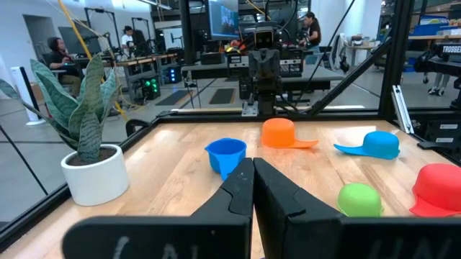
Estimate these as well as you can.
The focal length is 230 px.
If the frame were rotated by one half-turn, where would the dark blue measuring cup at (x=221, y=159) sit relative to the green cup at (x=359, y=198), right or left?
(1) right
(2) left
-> 1
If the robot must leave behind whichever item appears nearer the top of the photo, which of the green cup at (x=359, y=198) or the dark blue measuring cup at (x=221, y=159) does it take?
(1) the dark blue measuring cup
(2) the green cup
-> 2
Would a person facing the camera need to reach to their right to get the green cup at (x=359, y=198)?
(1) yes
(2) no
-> 2
